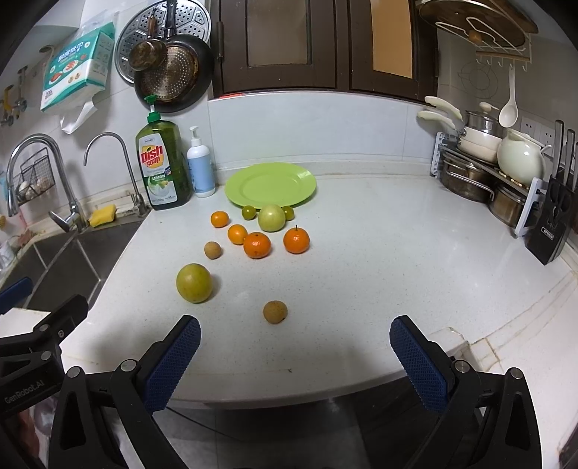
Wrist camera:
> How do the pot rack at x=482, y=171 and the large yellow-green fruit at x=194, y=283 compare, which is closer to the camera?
the large yellow-green fruit
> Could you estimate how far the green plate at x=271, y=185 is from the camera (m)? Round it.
approximately 0.57 metres
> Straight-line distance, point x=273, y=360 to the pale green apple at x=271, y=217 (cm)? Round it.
approximately 24 centimetres
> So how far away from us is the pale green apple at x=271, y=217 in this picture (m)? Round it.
approximately 0.40 metres
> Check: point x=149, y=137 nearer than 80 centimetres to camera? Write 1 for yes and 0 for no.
1
